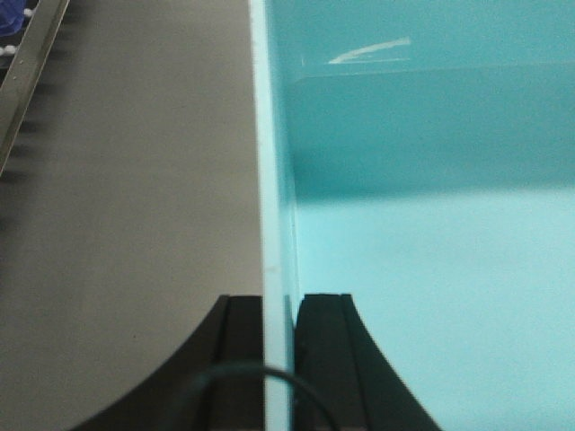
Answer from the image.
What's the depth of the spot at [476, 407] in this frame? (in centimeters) It's 18.5 cm away.
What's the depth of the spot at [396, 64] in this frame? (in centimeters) It's 20.2 cm away.
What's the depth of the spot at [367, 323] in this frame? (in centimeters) It's 19.3 cm away.
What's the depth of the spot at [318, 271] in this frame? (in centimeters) It's 20.0 cm away.
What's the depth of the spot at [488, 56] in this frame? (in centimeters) It's 20.2 cm away.
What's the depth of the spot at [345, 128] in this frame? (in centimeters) It's 21.3 cm away.
